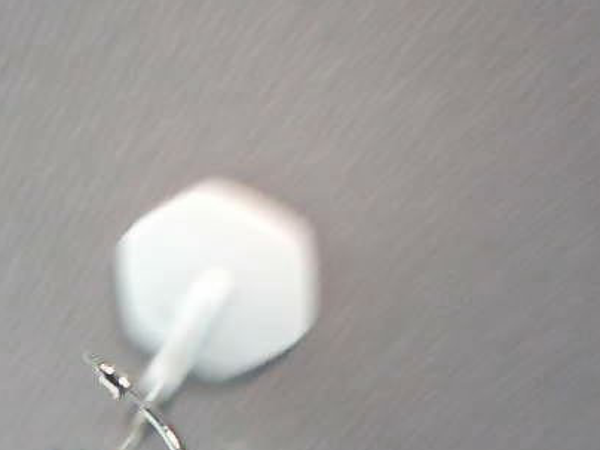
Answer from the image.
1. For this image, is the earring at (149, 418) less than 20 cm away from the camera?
Yes
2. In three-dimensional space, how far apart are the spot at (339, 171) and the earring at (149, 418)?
5.1 cm
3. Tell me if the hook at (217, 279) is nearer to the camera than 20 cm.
Yes
